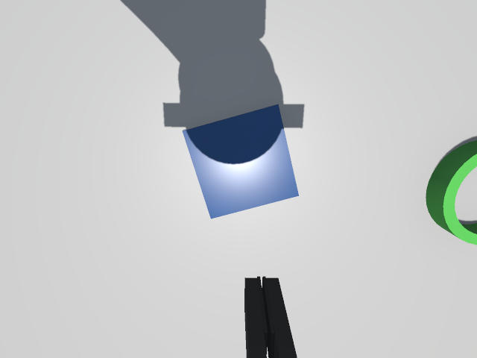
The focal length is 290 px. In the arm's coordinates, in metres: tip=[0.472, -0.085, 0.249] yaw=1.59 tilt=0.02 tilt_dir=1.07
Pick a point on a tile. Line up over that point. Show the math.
Tile: at (242, 161)
Going straight down, the gripper lands at: (243, 173)
Offset right in the picture ~ -0.002 m
Offset up in the picture ~ 0.011 m
Picture right, in the arm's axes = (cos(yaw), sin(yaw)) = (cos(1.59), sin(1.59)) = (-0.019, 1.000)
Picture up, in the arm's axes = (-sin(yaw), cos(yaw)) = (-1.000, -0.019)
Move = offset right * picture right + offset up * picture up = -0.002 * (-0.019, 1.000) + 0.011 * (-1.000, -0.019) = (-0.011, -0.002) m
New position = tip + move = (0.472, -0.085) + (-0.011, -0.002) = (0.461, -0.087) m
Distance to move = sqrt((-0.011)**2 + (-0.002)**2) = 0.011 m
Lined up before the move (within 0.02 m)? 0.011 < 0.02, so yes
